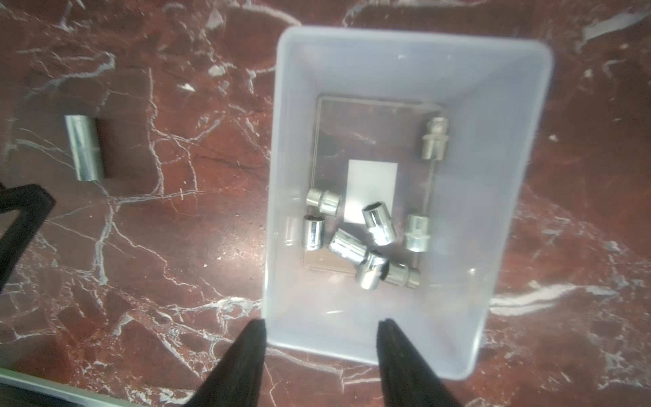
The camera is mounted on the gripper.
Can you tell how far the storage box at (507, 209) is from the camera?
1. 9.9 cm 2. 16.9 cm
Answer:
1
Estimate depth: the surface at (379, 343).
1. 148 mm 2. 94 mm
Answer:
2
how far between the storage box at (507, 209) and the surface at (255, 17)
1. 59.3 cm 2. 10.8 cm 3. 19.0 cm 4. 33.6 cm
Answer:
3
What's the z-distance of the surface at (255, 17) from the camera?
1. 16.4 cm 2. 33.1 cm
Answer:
1
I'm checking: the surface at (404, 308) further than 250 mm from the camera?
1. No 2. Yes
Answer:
1
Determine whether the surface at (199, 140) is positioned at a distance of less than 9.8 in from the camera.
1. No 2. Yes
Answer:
2
